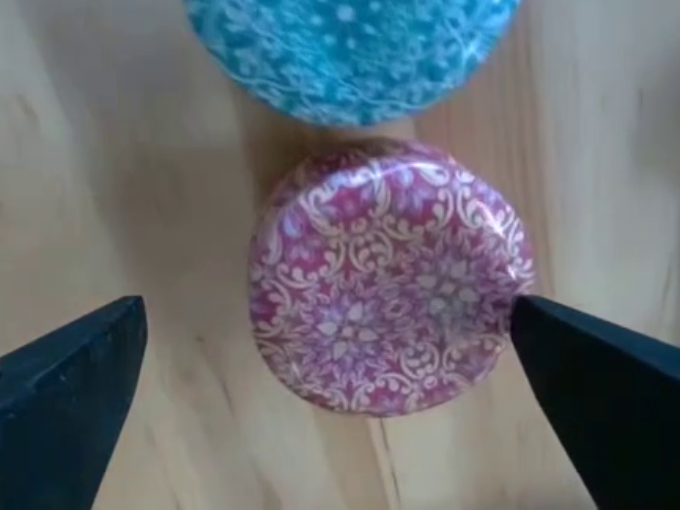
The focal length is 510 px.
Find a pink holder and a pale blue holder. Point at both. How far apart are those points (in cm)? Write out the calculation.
Pink holder: at (391, 277), depth ≈ 10.7 cm
Pale blue holder: at (348, 14), depth ≈ 8.5 cm
Difference across the image ≈ 4.8 cm
Depth difference = 10.7 − 8.5 = 2.2 cm
Distance = √(difference across the image² + depth difference²) = √(4.8² + 2.2²) = 5.3 cm
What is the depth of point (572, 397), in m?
0.088
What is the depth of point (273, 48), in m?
0.086
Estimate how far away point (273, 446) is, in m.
0.177
